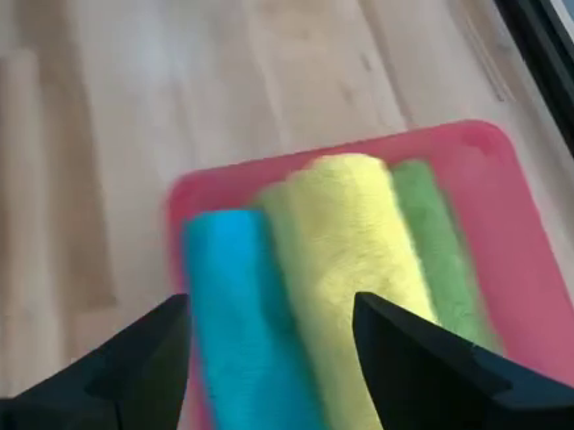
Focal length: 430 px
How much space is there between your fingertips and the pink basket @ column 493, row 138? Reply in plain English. Right now, the pink basket @ column 493, row 138 is 250 millimetres from the gripper tips.
